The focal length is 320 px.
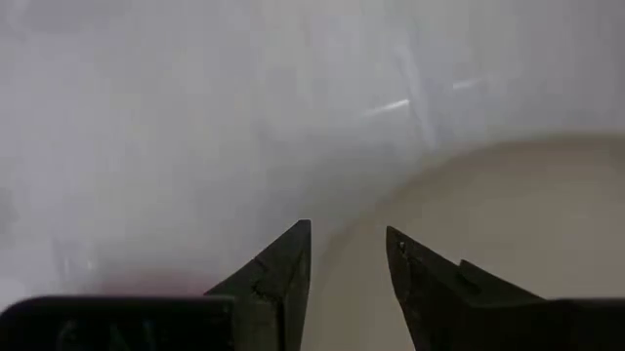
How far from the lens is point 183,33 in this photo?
154 mm

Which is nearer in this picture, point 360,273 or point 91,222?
point 360,273

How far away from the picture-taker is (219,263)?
15.6 centimetres

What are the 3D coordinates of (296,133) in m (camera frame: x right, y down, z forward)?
(-0.008, -0.021, 0.147)

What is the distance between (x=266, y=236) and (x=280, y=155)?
39 millimetres

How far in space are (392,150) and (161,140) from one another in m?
0.113

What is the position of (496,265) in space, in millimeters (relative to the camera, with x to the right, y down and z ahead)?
(79, 38, 136)

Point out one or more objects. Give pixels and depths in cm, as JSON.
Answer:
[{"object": "beige plate", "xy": [488, 224], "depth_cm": 13.6}]

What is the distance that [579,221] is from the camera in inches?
5.14

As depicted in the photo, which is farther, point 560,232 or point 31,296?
point 31,296

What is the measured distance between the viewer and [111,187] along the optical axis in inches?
6.44

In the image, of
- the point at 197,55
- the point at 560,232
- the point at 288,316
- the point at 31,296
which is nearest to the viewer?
the point at 288,316

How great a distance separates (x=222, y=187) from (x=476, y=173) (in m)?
0.116

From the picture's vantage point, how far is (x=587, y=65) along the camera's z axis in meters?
0.128

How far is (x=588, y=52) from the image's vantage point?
12.8 centimetres

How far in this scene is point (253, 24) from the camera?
149mm

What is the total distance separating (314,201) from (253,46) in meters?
0.079

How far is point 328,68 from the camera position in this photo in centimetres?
14.4
